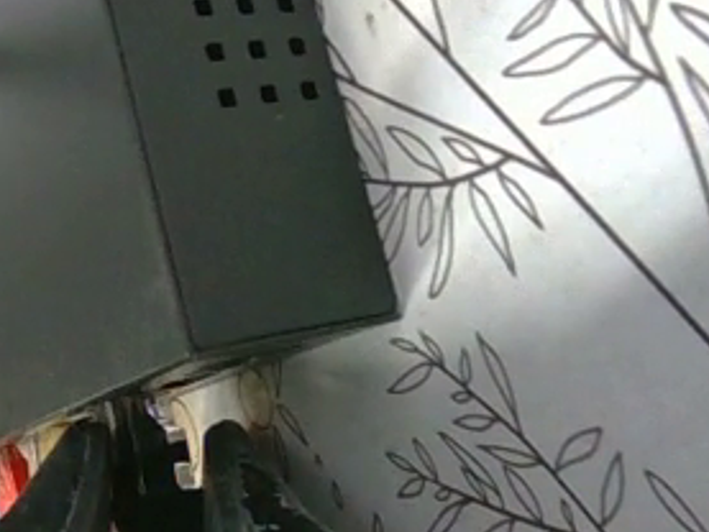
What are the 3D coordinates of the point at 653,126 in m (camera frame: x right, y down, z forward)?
(0.022, -0.011, 0.090)

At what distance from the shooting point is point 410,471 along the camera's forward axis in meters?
0.120

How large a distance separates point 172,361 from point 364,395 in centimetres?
2.6

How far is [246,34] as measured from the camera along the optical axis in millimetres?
116

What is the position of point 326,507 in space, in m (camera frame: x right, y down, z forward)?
(-0.004, 0.029, 0.135)

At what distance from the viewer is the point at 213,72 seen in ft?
0.373

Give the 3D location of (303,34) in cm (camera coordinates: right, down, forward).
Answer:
(-0.6, -2.5, 12.0)

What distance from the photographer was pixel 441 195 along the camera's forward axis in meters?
0.111

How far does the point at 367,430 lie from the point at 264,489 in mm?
17

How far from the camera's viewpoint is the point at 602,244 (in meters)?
0.096

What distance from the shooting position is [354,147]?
0.119 meters

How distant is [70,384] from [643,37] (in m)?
0.076

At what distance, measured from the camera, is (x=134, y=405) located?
0.451ft

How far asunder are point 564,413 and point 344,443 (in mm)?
35

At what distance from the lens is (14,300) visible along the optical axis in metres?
0.142

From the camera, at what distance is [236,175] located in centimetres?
11.2
